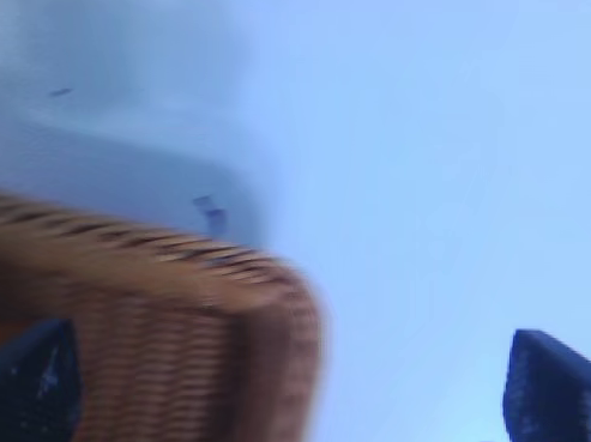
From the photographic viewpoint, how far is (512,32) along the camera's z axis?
346mm

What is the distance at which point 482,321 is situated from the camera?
338mm

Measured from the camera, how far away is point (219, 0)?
0.337 meters

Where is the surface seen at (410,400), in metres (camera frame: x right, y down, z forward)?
(0.062, 0.097, 0.335)

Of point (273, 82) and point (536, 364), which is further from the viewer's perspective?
point (273, 82)

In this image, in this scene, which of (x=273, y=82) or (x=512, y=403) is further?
(x=273, y=82)

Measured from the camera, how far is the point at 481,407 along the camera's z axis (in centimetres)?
33.5

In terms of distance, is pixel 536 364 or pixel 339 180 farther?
pixel 339 180

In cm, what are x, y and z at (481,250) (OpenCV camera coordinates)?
(10.2, 1.6, 34.0)

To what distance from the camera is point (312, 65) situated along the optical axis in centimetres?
33.9

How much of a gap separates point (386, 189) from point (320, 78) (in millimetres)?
72

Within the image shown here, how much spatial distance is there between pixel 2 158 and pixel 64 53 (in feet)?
0.201

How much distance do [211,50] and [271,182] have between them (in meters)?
0.078

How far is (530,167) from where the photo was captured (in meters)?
0.343

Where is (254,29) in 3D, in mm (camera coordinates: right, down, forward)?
(-22, -106, 337)

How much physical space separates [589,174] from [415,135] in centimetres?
9.8

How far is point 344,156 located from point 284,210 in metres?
0.045

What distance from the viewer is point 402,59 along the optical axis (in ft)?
1.122

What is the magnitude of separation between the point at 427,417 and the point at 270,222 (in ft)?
0.442

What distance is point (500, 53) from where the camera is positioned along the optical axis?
1.131ft

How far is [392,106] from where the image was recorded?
1.118 ft
